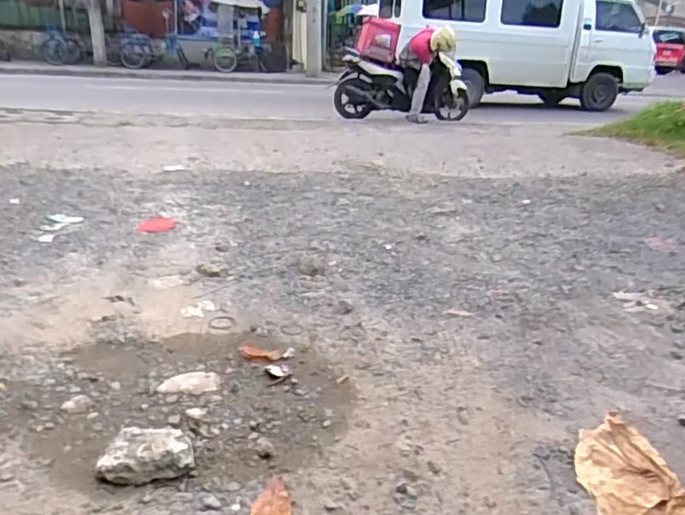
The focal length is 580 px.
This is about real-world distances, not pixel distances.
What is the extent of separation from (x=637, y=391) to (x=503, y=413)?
17.44 inches

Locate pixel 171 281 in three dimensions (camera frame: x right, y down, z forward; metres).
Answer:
(-0.676, 0.093, 2.296)

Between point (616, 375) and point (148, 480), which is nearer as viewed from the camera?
point (148, 480)

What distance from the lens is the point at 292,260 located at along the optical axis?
2.59 m

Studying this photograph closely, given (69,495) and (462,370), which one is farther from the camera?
(462,370)

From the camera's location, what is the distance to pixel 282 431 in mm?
1419

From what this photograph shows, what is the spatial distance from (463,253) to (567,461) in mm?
1506

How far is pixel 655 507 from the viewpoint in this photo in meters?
1.18

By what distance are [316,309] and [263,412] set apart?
26.30 inches

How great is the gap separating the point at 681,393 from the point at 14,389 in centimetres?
183.6

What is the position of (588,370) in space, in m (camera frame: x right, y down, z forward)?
(0.732, 0.335, 1.726)

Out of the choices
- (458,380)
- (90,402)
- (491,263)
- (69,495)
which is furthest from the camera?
(491,263)

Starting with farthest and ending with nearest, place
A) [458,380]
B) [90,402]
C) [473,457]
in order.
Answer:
1. [458,380]
2. [90,402]
3. [473,457]

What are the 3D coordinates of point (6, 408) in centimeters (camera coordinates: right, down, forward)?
(-83.3, 37.3, 143.9)

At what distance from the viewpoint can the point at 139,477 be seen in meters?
1.22

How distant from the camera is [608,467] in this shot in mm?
1317

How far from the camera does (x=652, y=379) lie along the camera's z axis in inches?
67.81

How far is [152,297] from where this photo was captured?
2.15m

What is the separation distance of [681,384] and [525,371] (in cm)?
46.1

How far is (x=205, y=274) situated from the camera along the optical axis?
2394mm

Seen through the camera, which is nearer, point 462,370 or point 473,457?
point 473,457

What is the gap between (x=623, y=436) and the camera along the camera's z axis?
56.28 inches

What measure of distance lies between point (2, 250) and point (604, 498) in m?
2.52
